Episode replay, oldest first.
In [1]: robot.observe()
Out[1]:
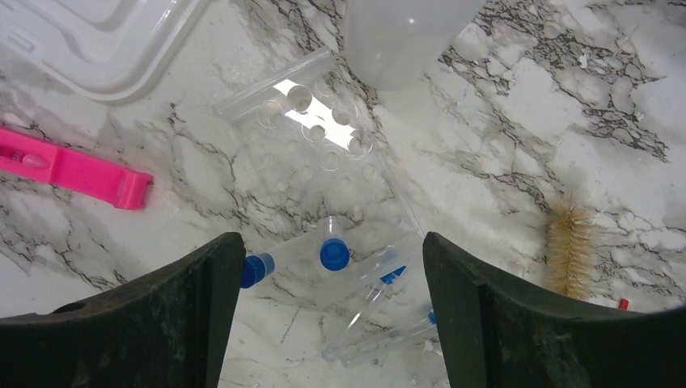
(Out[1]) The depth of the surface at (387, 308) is 24.1 cm.
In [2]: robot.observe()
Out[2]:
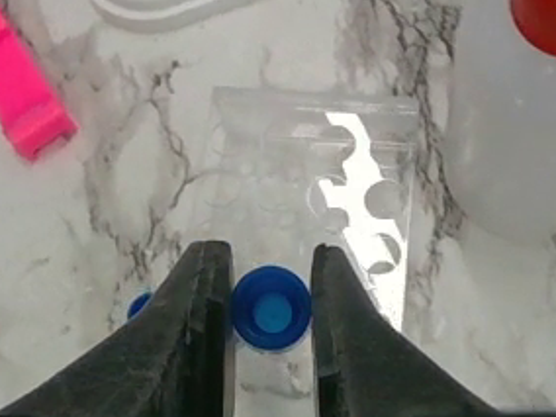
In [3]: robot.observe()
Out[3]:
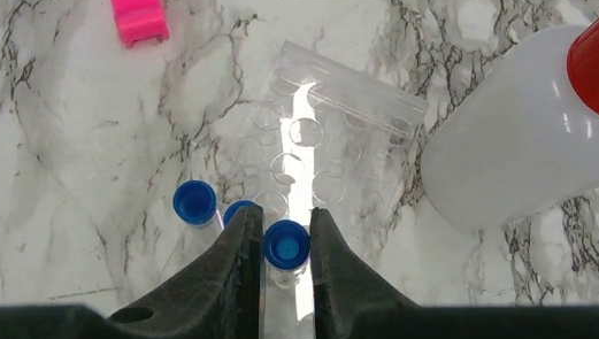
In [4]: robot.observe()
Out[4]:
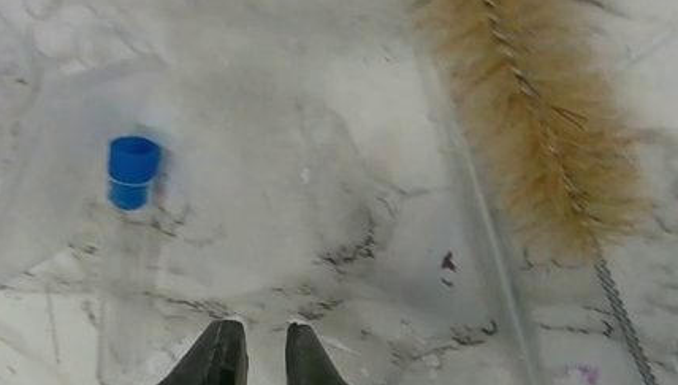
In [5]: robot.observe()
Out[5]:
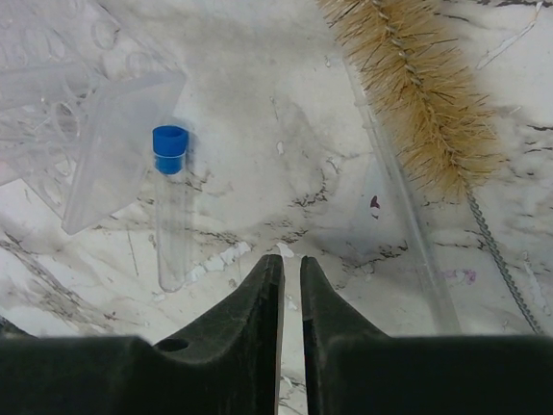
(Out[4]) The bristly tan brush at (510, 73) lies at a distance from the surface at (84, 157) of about 11.9 cm.
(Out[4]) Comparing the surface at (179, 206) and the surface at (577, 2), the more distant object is the surface at (179, 206).
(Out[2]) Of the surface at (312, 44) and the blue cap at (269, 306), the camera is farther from the surface at (312, 44).
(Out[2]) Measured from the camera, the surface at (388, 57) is 34.3 cm away.
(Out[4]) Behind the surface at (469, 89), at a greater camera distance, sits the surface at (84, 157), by 4.8 cm.
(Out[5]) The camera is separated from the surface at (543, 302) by 12.5 cm.
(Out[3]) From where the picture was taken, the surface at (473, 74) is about 27.9 cm away.
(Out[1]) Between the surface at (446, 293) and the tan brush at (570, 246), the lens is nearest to the surface at (446, 293).
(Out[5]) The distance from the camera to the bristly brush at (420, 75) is 11.4 cm.
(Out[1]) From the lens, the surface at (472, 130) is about 23.6 cm away.
